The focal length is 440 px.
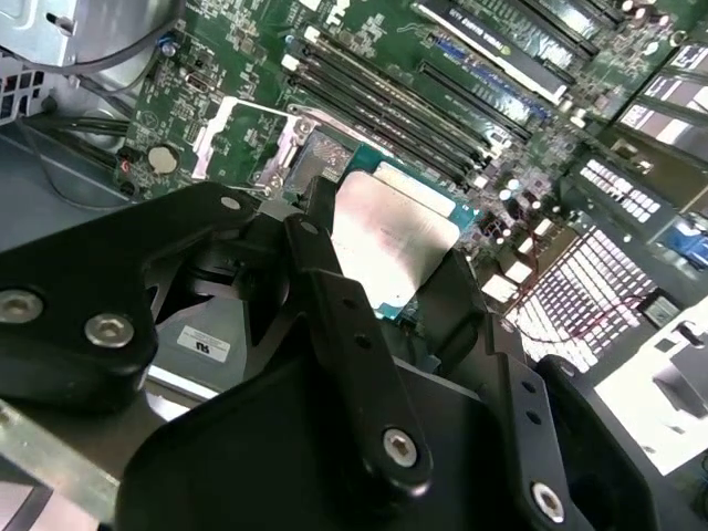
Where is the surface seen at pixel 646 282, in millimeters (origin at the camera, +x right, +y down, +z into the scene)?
(157, 11, 232)

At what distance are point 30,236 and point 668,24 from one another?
15.94 inches

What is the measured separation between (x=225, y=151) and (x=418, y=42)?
0.152 m

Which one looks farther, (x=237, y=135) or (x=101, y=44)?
(x=237, y=135)

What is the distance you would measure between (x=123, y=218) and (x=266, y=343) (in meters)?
0.040

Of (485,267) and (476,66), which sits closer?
(476,66)

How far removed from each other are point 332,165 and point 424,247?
0.592 ft

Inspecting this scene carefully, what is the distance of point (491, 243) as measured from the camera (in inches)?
13.65

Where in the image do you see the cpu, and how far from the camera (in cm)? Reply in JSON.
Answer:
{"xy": [393, 237], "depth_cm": 15.1}

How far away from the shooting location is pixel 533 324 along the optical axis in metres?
0.304

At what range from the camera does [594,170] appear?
0.954ft

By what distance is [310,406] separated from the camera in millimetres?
73

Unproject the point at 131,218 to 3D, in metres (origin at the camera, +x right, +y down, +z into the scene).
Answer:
(-0.044, -0.009, 0.087)

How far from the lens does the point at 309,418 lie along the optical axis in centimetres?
7.1

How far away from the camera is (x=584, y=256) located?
0.290m

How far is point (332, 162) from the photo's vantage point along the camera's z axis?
315 mm

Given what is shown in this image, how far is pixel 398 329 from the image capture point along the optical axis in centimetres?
39.0

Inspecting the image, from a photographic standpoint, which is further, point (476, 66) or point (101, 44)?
point (476, 66)
